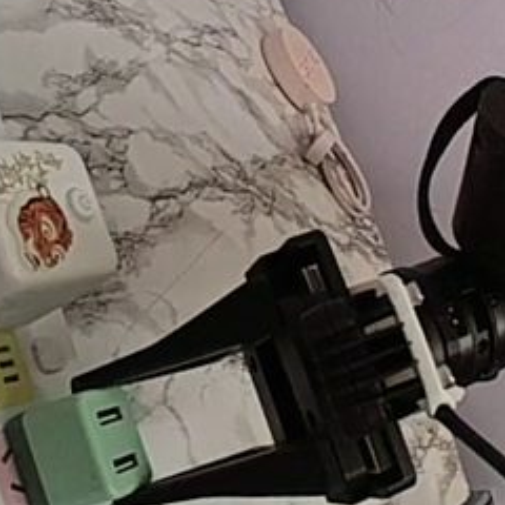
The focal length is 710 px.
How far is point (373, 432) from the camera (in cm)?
24.3
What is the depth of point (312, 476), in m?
0.23
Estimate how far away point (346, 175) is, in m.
0.75
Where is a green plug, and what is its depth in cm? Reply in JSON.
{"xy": [81, 457], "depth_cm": 24.4}
